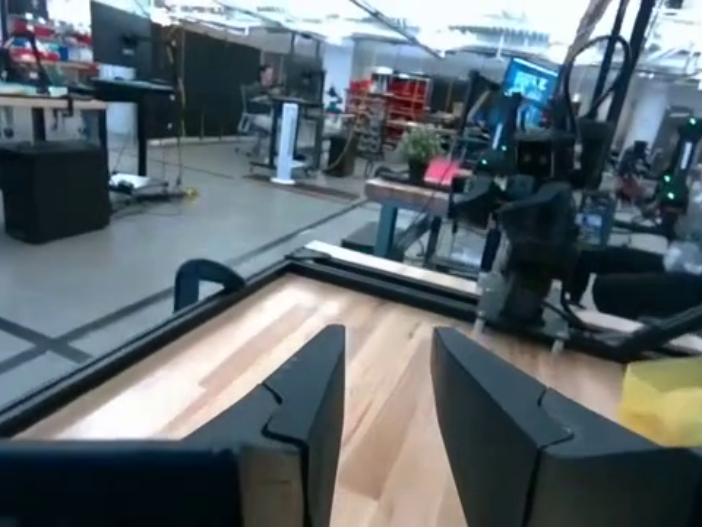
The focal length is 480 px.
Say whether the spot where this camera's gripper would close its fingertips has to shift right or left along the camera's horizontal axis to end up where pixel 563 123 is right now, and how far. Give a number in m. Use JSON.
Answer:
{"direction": "right", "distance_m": 0.229}

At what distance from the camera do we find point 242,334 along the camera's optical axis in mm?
550

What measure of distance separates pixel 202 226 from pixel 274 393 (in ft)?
11.444

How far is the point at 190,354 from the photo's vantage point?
1.634 ft

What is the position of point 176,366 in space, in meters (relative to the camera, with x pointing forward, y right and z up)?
(0.475, -0.176, -0.104)

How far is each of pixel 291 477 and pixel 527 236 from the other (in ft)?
1.937

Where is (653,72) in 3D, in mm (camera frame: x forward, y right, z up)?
(3919, 2524, 1595)

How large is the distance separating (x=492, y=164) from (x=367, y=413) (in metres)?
0.349

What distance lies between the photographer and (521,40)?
4133 millimetres

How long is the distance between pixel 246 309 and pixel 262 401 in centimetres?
56.0

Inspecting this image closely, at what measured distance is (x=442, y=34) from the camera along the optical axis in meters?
4.287

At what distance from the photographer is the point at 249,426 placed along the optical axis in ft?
0.203

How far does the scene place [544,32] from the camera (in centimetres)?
406.0

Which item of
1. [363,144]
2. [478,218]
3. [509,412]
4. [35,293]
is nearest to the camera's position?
[509,412]

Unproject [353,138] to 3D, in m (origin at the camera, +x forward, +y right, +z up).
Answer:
(4.567, 0.020, 1.201)

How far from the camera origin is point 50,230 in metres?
2.803

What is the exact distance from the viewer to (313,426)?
6.2cm

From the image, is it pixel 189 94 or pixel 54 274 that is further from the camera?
pixel 189 94

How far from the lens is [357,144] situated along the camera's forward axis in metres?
4.651

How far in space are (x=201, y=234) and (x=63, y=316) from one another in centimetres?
125.4

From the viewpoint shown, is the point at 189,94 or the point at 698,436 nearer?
the point at 698,436

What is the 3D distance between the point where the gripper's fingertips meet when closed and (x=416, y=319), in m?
0.548

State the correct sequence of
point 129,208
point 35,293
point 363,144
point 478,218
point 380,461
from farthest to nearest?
point 363,144 > point 129,208 > point 35,293 > point 478,218 > point 380,461

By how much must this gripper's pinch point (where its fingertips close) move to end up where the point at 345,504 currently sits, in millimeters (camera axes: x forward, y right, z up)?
(232, -14, -155)

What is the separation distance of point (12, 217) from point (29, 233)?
14.9 centimetres

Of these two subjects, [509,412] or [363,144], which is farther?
[363,144]

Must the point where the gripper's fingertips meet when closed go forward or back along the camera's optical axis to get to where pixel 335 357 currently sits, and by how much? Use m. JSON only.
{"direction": "back", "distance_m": 0.024}
